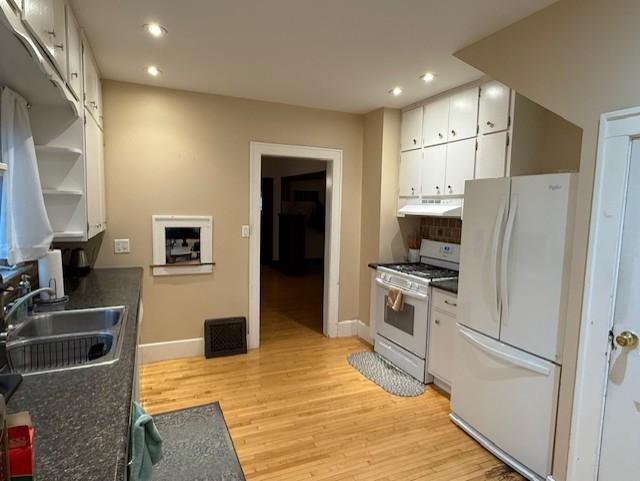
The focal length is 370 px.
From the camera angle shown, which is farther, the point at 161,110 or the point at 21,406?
the point at 161,110

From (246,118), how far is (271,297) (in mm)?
3260

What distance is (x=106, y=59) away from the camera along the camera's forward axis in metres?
2.72

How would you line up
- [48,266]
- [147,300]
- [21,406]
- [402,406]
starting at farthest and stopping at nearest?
[147,300] → [402,406] → [48,266] → [21,406]

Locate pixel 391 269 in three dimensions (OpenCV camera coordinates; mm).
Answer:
(676, 274, 3523)

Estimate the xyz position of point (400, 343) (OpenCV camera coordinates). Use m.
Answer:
(0.75, 0.95, 3.45)

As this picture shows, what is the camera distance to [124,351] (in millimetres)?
1511

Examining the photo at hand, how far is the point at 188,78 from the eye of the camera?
3.10 metres

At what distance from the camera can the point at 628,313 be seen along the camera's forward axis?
1661mm

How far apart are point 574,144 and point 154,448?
2.96 meters

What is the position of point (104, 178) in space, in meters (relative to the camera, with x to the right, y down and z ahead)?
(-1.84, -0.53, 3.18)

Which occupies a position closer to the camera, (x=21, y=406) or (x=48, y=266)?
(x=21, y=406)

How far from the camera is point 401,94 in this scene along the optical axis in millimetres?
3387

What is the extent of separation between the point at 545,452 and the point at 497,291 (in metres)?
0.89

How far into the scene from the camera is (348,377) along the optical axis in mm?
3324

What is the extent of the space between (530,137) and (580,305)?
1.37m

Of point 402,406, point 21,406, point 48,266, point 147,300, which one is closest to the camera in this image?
point 21,406

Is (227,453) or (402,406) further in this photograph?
(402,406)

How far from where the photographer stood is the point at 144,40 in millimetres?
2414

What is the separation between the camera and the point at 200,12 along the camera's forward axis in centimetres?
205

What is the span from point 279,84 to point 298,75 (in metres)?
0.29

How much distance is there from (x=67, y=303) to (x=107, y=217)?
1.31 metres

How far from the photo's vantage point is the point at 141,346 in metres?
3.45
